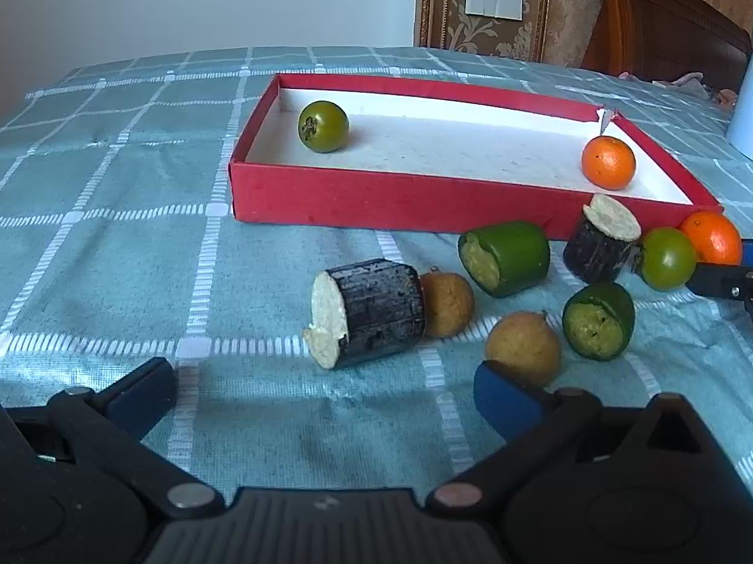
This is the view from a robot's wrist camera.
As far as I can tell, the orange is 27.6 cm from the camera.
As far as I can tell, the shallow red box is 22.1 cm from the camera.
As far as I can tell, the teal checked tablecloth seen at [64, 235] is 22.8 cm from the camera.
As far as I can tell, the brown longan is 14.2 cm from the camera.
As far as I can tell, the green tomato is 28.8 cm from the camera.
